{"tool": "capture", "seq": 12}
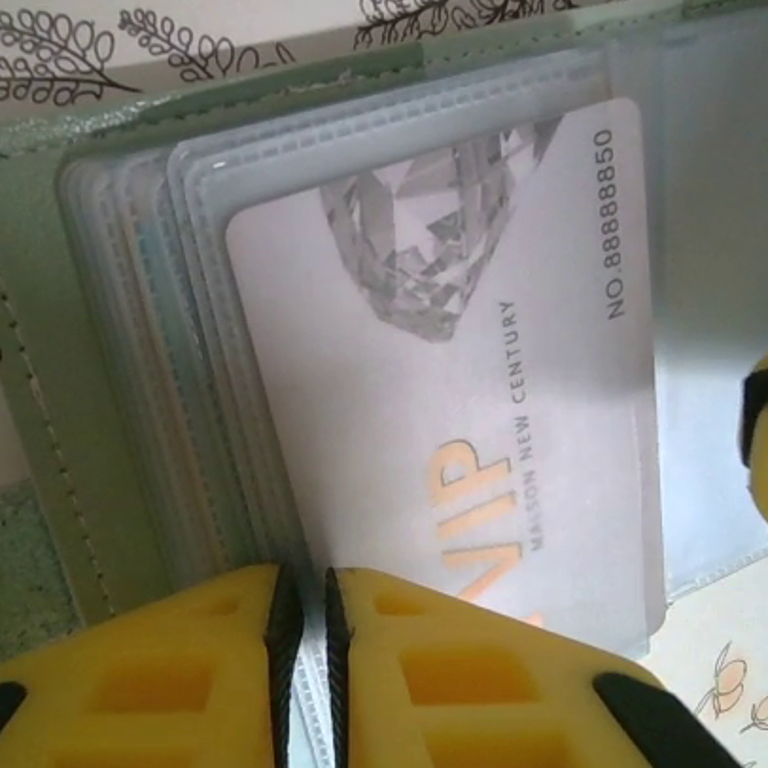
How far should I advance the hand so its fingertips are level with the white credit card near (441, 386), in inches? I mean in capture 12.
about 0.4 in
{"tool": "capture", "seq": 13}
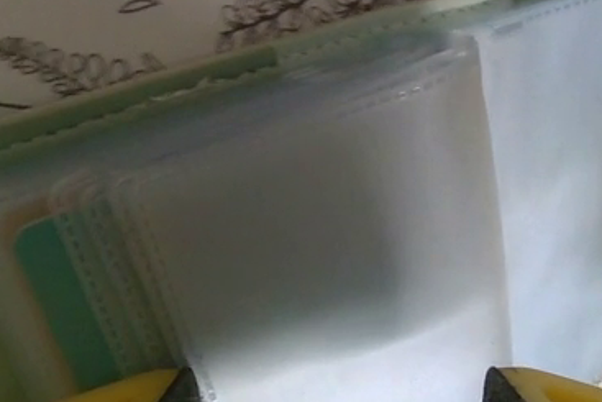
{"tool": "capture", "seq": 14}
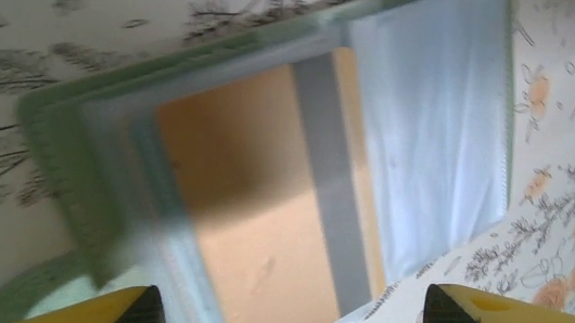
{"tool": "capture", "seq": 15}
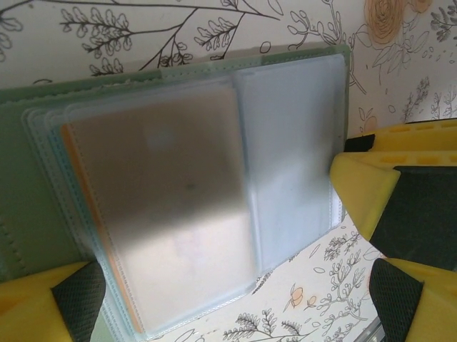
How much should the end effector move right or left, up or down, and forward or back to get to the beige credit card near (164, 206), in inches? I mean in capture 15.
1.0 in to the left / 0.7 in up / 0.6 in forward
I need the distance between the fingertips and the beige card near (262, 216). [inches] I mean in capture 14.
about 1.3 in
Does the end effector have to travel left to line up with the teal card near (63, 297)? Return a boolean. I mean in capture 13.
true
